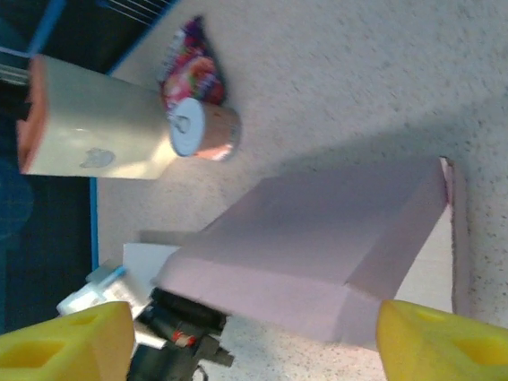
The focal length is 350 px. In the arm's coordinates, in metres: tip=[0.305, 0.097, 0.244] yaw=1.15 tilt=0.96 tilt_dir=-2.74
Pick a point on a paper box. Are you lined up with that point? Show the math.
Paper box: pixel (305, 256)
Where the gripper would land, going straight down: (487, 263)
Offset right in the picture ≈ -0.058 m
Offset up in the picture ≈ 0.010 m
Picture right, in the arm's axes = (cos(yaw), sin(yaw)) = (cos(1.15), sin(1.15)) = (0.408, 0.913)
Picture up, in the arm's axes = (-sin(yaw), cos(yaw)) = (-0.913, 0.408)
Move = offset right × picture right + offset up × picture up = -0.058 × (0.408, 0.913) + 0.010 × (-0.913, 0.408) = (-0.033, -0.049) m
Goal = tip + move = (0.305, 0.097) + (-0.033, -0.049) = (0.272, 0.048) m
Length of the move = √((-0.033)² + (-0.049)²) = 0.059 m
Lined up (within 0.02 m)? 0.059 ≥ 0.02, so no
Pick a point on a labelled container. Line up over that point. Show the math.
Labelled container: pixel (93, 125)
Where the gripper would land, going straight down: (487, 263)
Offset right in the picture ≈ -0.392 m
Offset up in the picture ≈ 0.166 m
Picture right, in the arm's axes = (cos(yaw), sin(yaw)) = (cos(1.15), sin(1.15)) = (0.408, 0.913)
Picture up, in the arm's axes = (-sin(yaw), cos(yaw)) = (-0.913, 0.408)
Move = offset right × picture right + offset up × picture up = -0.392 × (0.408, 0.913) + 0.166 × (-0.913, 0.408) = (-0.311, -0.290) m
Goal = tip + move = (0.305, 0.097) + (-0.311, -0.290) = (-0.006, -0.193) m
Length of the move = √((-0.311)² + (-0.290)²) = 0.425 m
Already lined up (within 0.02 m)? 0.425 ≥ 0.02, so no
